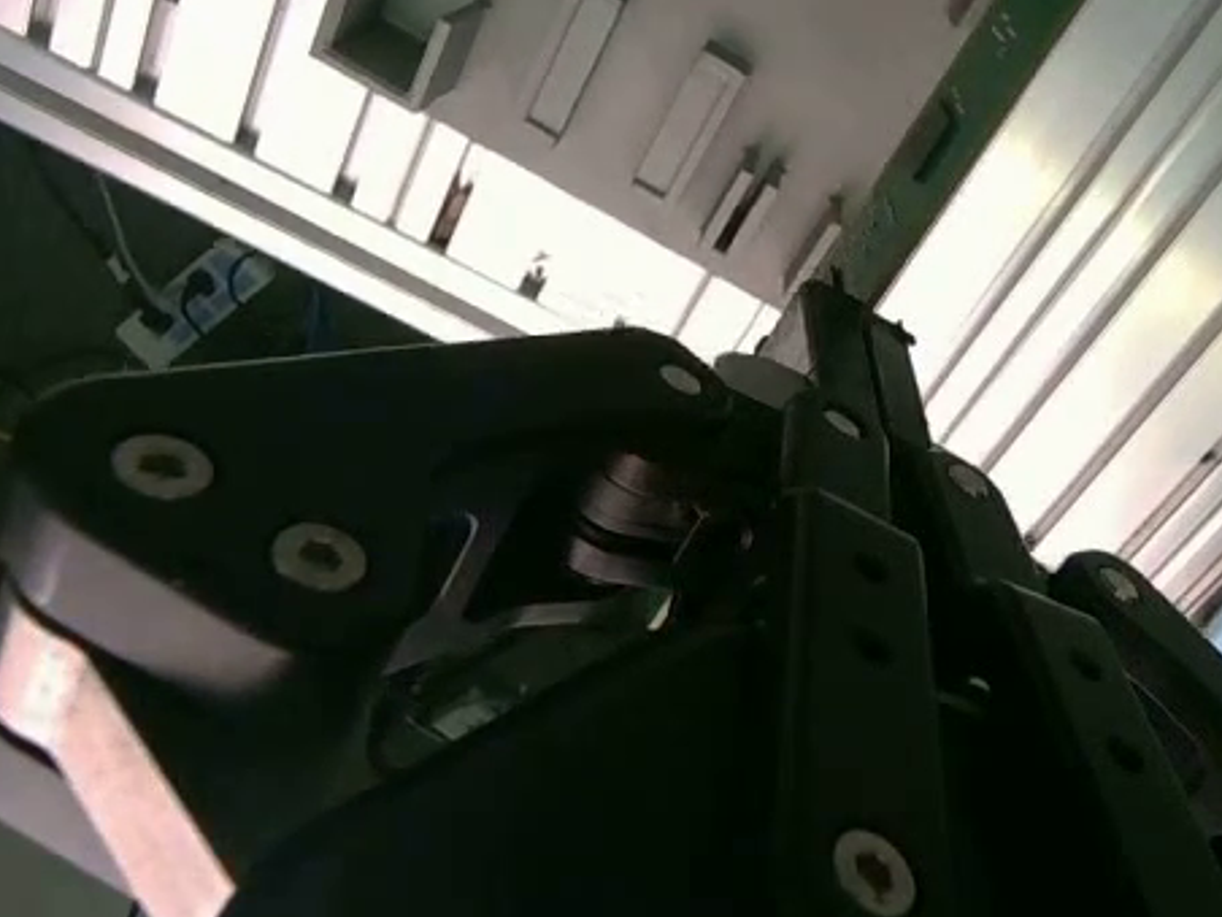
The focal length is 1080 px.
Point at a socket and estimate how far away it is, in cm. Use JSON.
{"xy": [155, 347], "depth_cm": 137.7}
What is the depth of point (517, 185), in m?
0.407
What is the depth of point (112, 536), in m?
0.067
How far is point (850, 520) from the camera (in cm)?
10.1
